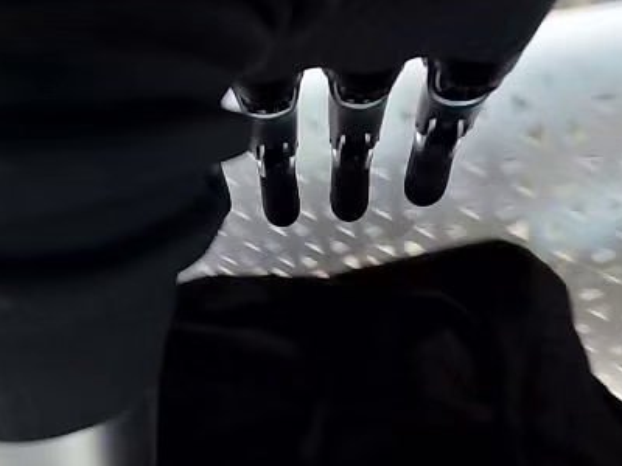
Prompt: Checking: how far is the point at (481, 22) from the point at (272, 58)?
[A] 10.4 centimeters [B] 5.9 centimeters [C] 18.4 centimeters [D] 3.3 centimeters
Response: D

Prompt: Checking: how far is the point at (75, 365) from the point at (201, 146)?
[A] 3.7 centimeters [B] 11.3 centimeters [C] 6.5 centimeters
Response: A

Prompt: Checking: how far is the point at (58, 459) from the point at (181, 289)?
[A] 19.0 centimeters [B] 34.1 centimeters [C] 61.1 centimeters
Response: A

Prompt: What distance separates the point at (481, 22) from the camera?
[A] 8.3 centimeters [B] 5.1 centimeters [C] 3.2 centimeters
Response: A

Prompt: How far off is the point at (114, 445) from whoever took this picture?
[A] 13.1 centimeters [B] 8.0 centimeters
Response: B

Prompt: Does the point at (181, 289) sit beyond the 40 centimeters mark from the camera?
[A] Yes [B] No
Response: B

